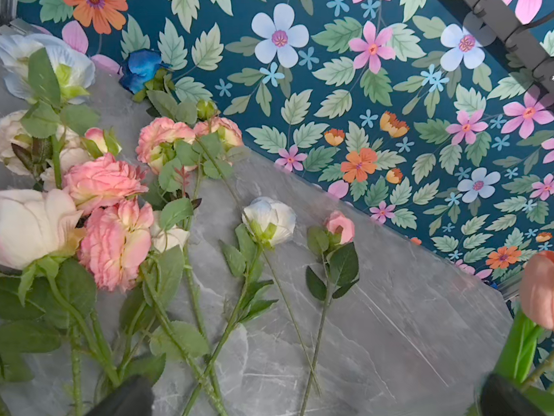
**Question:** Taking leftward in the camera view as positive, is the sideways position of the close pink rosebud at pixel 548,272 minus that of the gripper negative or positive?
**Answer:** Negative

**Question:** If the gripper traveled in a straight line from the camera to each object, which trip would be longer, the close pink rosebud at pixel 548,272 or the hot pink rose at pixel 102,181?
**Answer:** The hot pink rose

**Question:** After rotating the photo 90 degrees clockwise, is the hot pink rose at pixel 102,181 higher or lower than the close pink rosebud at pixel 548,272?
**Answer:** Higher

